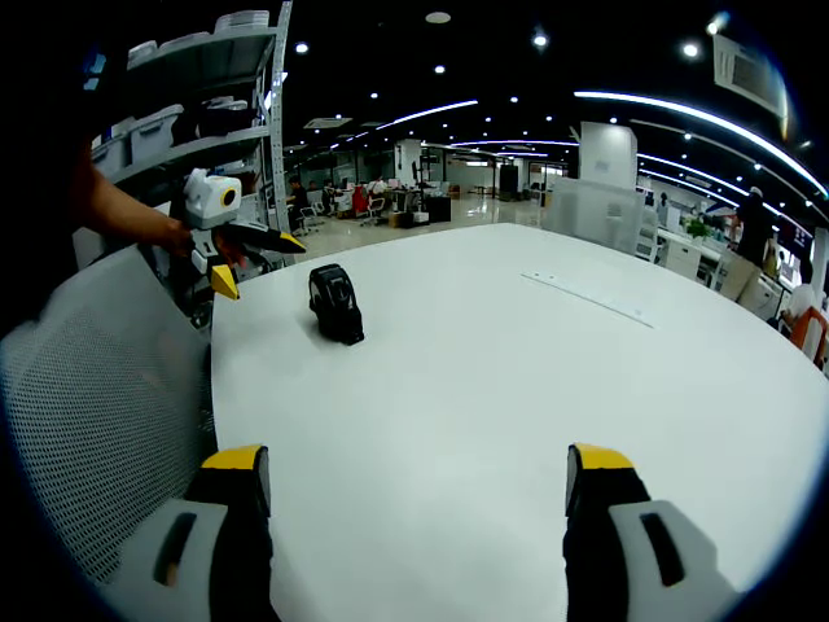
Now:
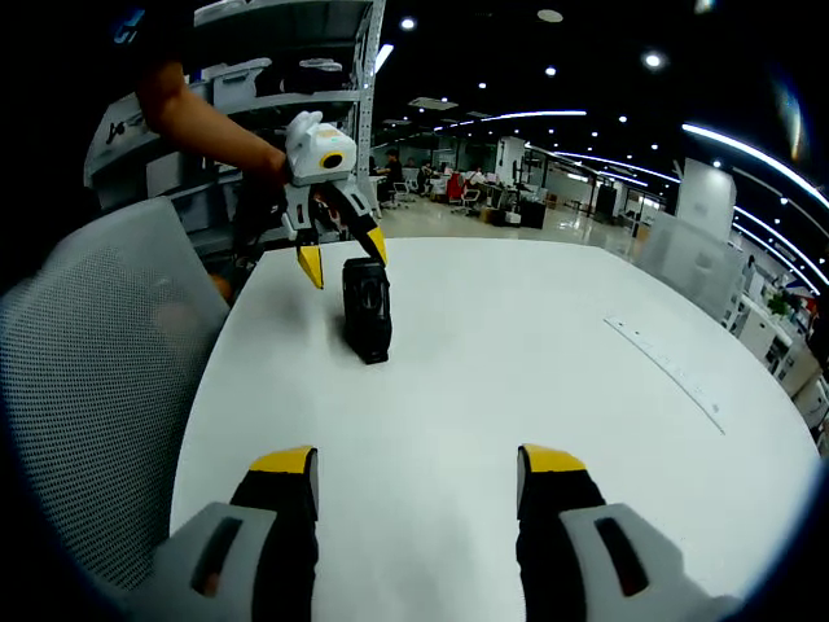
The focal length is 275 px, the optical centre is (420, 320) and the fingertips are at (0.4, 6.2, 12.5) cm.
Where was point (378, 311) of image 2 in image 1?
[348, 302]
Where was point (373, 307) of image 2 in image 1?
[345, 299]
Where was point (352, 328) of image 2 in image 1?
[329, 321]
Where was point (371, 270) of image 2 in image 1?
[335, 272]
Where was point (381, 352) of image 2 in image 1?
[359, 332]
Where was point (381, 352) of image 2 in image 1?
[359, 332]
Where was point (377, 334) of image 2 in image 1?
[353, 320]
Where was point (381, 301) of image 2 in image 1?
[349, 293]
